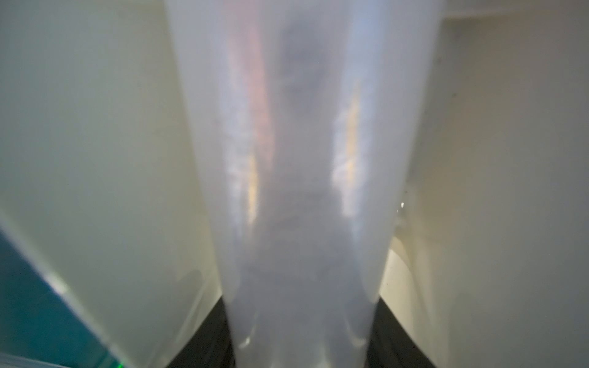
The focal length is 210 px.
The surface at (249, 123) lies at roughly 5.2 cm from the camera.
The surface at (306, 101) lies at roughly 4.9 cm from the camera.
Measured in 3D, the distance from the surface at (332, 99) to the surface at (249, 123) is 2.1 cm.
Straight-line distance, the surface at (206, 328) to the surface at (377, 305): 5.9 cm.
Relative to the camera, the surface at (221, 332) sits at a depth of 6.7 cm.
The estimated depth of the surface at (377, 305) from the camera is 7.4 cm.
